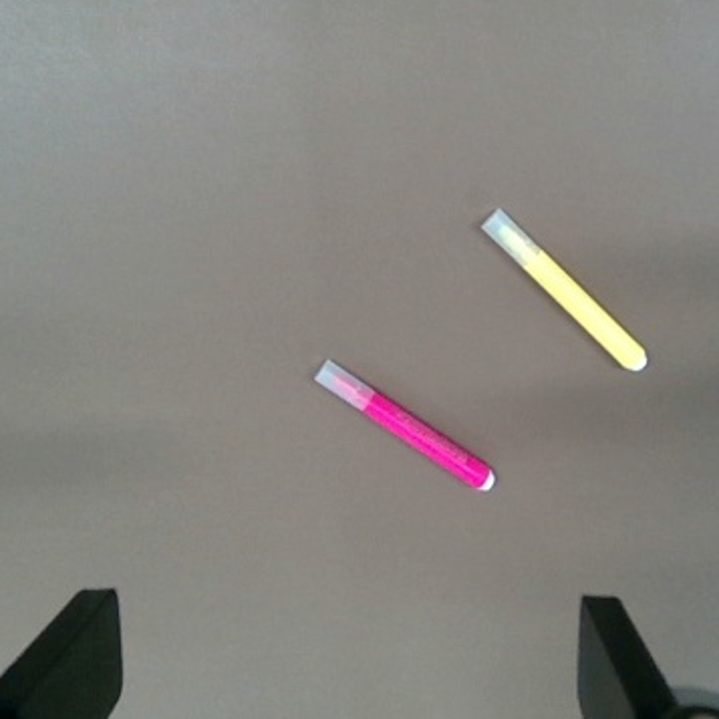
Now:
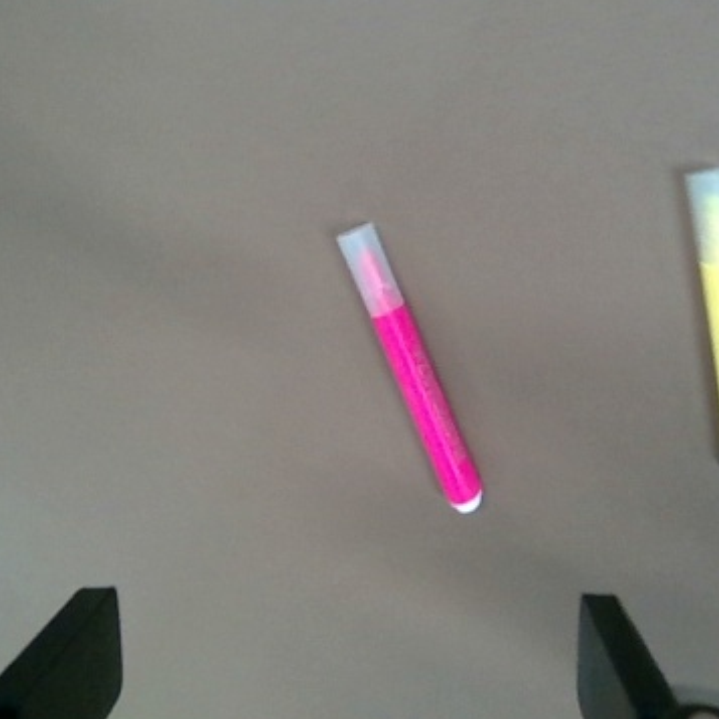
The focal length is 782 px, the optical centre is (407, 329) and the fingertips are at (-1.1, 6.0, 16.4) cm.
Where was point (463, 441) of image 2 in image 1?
[461, 447]
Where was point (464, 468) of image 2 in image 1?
[471, 463]
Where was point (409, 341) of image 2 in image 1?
[391, 410]
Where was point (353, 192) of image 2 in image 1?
[306, 347]
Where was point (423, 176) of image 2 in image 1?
[339, 316]
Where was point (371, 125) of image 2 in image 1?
[293, 307]
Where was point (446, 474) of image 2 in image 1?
[462, 473]
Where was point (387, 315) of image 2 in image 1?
[369, 404]
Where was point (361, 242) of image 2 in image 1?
[328, 373]
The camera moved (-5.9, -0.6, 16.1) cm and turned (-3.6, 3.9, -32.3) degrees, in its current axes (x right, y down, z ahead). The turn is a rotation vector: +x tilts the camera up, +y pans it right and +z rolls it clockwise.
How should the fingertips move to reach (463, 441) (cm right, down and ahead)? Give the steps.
Same point in image 1: (461, 447)
Lens distortion: small
Without the rotation = (461, 447) rotated by (3.6, -3.9, 32.3) degrees = (353, 396)
Parallax in x = 353 − 463 = -110 px
Pixels from centre = 353 − 407 = -54 px
Depth = (focal length × move right − pixels from centre × move ahead) / parallax = (782 × (-5.9) − (-54) × 16.1) / (-110) = (-4613.8 − (-869.4)) / (-110) = -3744.4 / (-110) = 34.0 cm
Right of the camera = (x − centre x) × depth / focal length = (463 − 407) × 34.0 / 782 = 2.4 cm
Down from the camera = (y − centre y) × depth / focal length = (441 − 329) × 34.0 / 782 = 4.9 cm
Offset = (right, down, depth) − fingertips = (2.4, 4.9, 34.0) − (-1.1, 6.0, 16.4) = (3.5, -1.1, 17.6) cm
Would the fingertips close on that exact spot? no
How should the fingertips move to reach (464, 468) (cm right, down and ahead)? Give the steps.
Same point in image 1: (471, 463)
Lens distortion: small
Without the rotation = (471, 463) rotated by (3.6, -3.9, 32.3) degrees = (353, 414)
Parallax in x = 353 − 464 = -111 px
Pixels from centre = 353 − 407 = -54 px
Depth = (focal length × move right − pixels from centre × move ahead) / parallax = (782 × (-5.9) − (-54) × 16.1) / (-111) = (-4613.8 − (-869.4)) / (-111) = -3744.4 / (-111) = 33.7 cm
Right of the camera = (x − centre x) × depth / focal length = (464 − 407) × 33.7 / 782 = 2.5 cm
Down from the camera = (y − centre y) × depth / focal length = (468 − 329) × 33.7 / 782 = 6.0 cm
Offset = (right, down, depth) − fingertips = (2.5, 6.0, 33.7) − (-1.1, 6.0, 16.4) = (3.6, 0.0, 17.3) cm
Would the fingertips close on that exact spot? no
